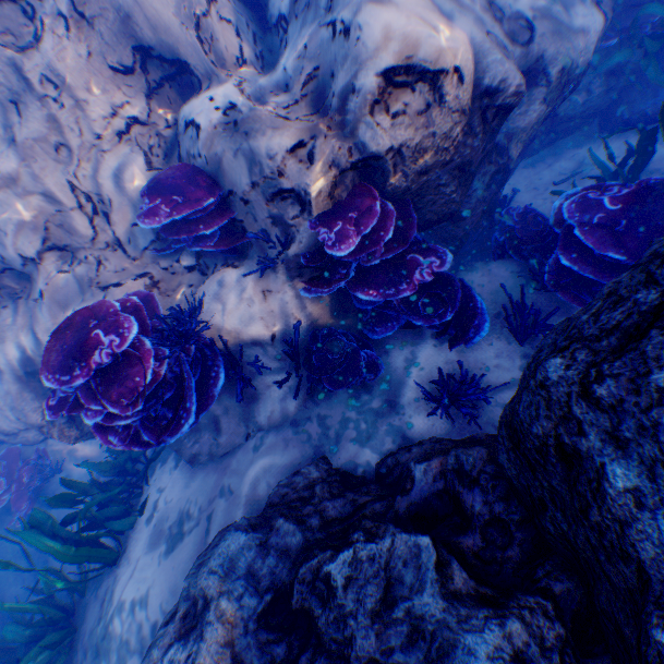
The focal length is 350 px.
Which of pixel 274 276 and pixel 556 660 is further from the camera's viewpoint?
pixel 274 276

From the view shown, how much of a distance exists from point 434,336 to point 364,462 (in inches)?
64.2

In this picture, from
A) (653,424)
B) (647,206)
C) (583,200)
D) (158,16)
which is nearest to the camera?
(653,424)

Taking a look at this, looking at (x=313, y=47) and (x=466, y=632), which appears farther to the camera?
(x=313, y=47)

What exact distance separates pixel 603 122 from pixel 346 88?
16.9ft

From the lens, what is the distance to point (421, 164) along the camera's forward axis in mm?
3480

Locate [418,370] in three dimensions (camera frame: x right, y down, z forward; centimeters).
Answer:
(89, 40, 361)

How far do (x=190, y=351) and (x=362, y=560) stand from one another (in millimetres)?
2310

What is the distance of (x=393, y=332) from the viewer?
13.4 feet

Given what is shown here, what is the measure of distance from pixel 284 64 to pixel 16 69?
2881 millimetres

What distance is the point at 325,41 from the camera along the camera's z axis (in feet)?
11.1

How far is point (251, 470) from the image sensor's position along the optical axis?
135 inches

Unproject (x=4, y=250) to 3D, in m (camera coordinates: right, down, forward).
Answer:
(-3.95, -0.99, 4.22)

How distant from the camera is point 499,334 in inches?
148

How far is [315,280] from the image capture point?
381 centimetres

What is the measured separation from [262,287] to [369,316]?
4.13 ft

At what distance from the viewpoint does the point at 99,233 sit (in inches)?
170

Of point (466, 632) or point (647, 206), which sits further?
point (647, 206)

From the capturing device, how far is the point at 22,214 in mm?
4064

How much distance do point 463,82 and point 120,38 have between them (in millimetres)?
3735

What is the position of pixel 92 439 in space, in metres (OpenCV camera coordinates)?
(-4.53, 2.04, 6.60)

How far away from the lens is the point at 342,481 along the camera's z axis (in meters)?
2.92

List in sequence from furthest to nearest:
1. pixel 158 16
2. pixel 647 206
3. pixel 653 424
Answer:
pixel 158 16 → pixel 647 206 → pixel 653 424
